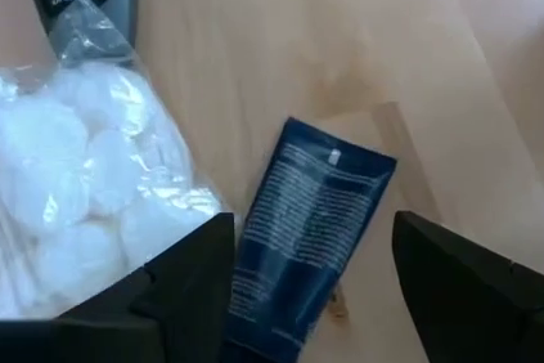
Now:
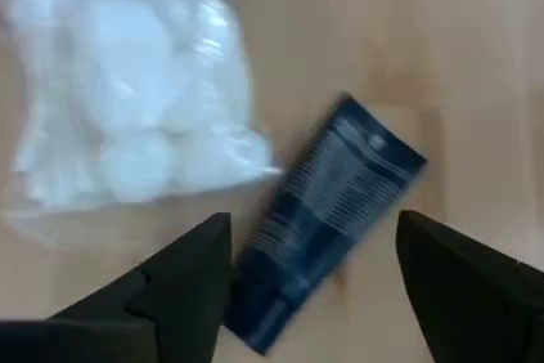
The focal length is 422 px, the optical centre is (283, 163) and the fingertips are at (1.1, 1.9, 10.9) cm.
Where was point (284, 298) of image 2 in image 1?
out of view
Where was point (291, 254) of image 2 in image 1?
[268, 309]
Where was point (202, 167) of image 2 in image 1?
[145, 239]
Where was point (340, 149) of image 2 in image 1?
[295, 177]
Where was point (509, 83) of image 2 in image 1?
[463, 53]
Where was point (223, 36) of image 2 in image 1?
[138, 106]
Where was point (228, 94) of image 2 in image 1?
[158, 157]
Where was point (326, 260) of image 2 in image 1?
[308, 303]
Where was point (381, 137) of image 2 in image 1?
[338, 150]
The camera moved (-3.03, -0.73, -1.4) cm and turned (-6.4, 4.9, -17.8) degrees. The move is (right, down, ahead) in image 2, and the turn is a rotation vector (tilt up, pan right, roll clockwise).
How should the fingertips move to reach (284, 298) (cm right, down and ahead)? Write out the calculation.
In image 1: out of view, so can't triangulate
Depth: about 13.7 cm
Right of the camera = (x - centre x) * depth / focal length = (284 - 283) * 13.7 / 422 = 0.0 cm
Down from the camera = (y - centre y) * depth / focal length = (298 - 163) * 13.7 / 422 = 4.4 cm
From the fingertips = (right, down, depth) - fingertips = (0.0, 4.4, 13.7) - (1.1, 1.9, 10.9) = (-1.1, 2.5, 2.8) cm
Between the fingers? no
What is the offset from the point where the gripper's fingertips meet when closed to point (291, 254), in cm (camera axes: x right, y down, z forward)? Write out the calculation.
In image 1: (268, 309)
Lens distortion: small
Corrected for the turn = (268, 309) rotated by (6.4, -4.9, 17.8) degrees = (197, 243)
Shift in x = 197 - 291 = -94 px
Pixels from centre = 197 - 283 = -86 px
Depth = (focal length * move right - pixels from centre * move ahead) / shift = (422 * (-3.03) - (-86) * (-1.4)) / (-94) = (-1278.66 - 120.4) / (-94) = -1399.06 / (-94) = 14.9 cm
Right of the camera = (x - centre x) * depth / focal length = (291 - 283) * 14.9 / 422 = 0.3 cm
Down from the camera = (y - centre y) * depth / focal length = (254 - 163) * 14.9 / 422 = 3.2 cm
From the fingertips = (right, down, depth) - fingertips = (0.3, 3.2, 14.9) - (1.1, 1.9, 10.9) = (-0.8, 1.3, 4.0) cm
Between the fingers? no
